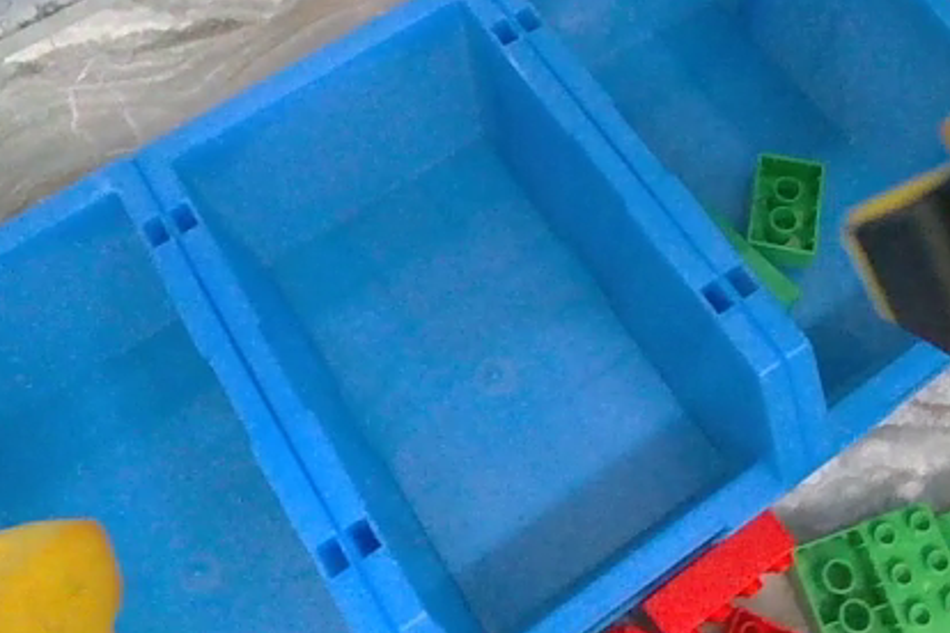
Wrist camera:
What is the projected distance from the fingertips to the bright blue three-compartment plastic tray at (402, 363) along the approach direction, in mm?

281 mm

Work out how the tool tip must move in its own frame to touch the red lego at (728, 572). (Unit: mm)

Right by 68 mm; down by 204 mm; forward by 193 mm

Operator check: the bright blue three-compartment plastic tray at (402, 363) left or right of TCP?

Left

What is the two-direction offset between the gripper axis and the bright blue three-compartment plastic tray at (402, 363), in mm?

Left by 72 mm; down by 165 mm

